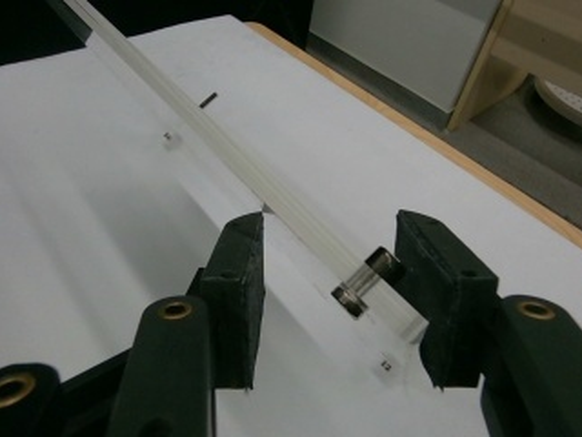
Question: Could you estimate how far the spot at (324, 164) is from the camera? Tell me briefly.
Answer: The camera sees the spot at (324, 164) at a depth of 41.9 centimeters.

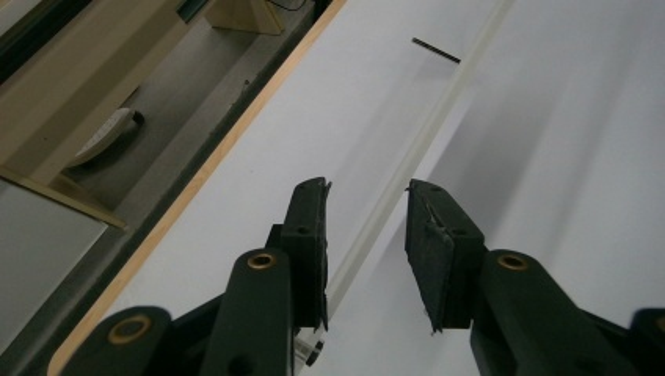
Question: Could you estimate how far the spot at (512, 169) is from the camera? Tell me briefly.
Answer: The camera sees the spot at (512, 169) at a depth of 31.0 centimeters.

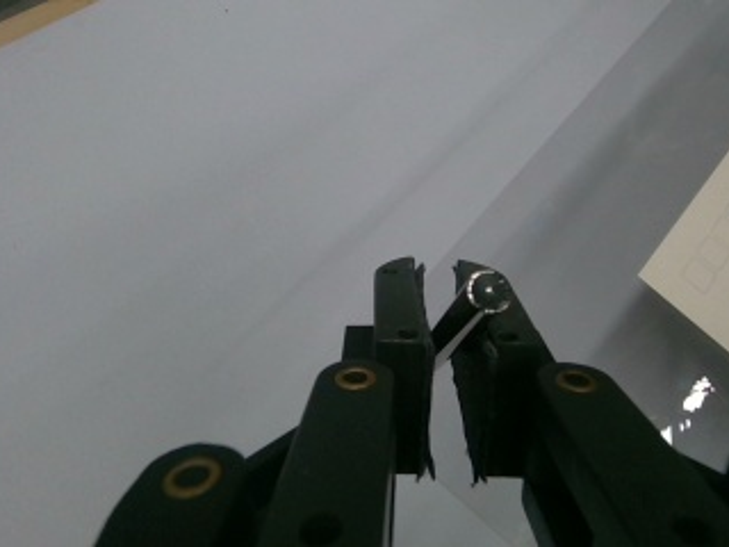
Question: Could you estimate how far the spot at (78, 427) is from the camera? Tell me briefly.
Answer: The camera sees the spot at (78, 427) at a depth of 18.5 centimeters.

